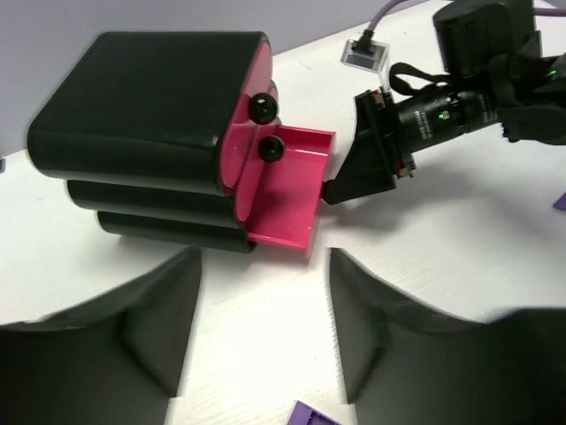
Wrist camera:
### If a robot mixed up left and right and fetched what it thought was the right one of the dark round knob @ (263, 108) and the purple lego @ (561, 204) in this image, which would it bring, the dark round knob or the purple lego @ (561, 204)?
The dark round knob

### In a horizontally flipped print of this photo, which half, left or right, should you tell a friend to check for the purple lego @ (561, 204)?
Left

